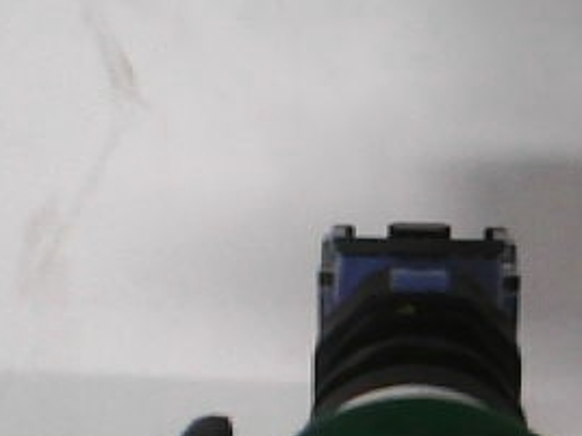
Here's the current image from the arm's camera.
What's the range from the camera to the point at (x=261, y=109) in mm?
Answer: about 223 mm
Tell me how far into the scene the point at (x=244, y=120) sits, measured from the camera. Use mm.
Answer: about 224 mm
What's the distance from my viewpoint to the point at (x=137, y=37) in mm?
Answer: about 223 mm
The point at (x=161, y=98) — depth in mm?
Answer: about 225 mm
